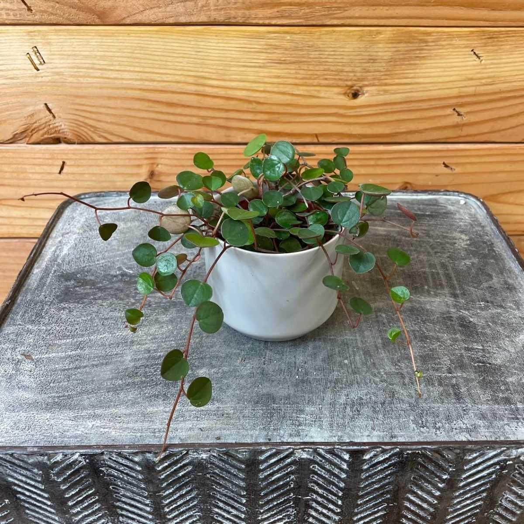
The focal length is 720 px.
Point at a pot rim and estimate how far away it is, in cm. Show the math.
Position in the image: (284, 254)
Opposite edges: (222, 246), (342, 236)
Size in pixels = √((342 - 222)² + (246 - 236)²) = 120 px
Actual size ≈ 9.6 cm
Depth = focal length × actual size / size in pixels = 720 × 9.6 / 120 = 57.6 cm
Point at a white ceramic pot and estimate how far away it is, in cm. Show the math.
Position in the image: (274, 290)
Opposite edges: (213, 288), (336, 291)
Size in pixels = √((336 - 213)² + (291 - 288)²) = 123 px
Actual size ≈ 10.1 cm
Depth = focal length × actual size / size in pixels = 720 × 10.1 / 123 = 59.1 cm
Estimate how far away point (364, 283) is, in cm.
71.6
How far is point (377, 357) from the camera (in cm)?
62.5
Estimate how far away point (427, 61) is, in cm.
83.3
